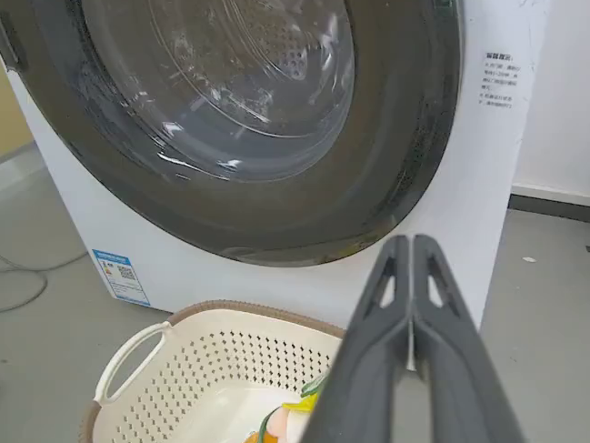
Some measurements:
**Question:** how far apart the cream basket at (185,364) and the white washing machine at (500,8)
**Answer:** 564mm.

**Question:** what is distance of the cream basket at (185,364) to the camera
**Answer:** 644mm.

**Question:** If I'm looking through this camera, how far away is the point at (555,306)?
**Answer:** 728mm.

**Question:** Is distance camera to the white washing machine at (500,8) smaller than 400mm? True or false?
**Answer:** True.

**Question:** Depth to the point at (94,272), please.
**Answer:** 961mm.

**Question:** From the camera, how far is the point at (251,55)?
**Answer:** 507mm.

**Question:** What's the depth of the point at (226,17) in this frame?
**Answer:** 489mm.

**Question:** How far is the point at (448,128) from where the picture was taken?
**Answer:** 344mm.

